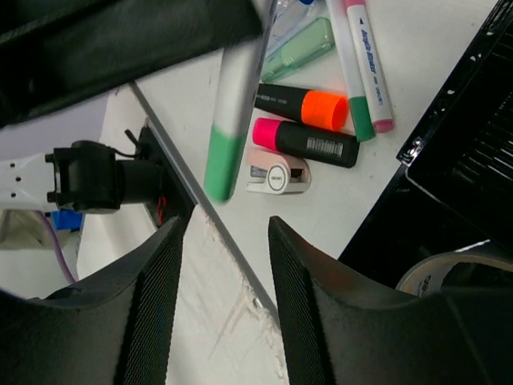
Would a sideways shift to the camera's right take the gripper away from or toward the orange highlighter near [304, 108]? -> Toward.
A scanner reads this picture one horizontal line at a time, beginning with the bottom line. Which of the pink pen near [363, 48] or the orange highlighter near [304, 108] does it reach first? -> The orange highlighter.
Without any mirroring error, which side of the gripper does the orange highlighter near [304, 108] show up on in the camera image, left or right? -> Right.
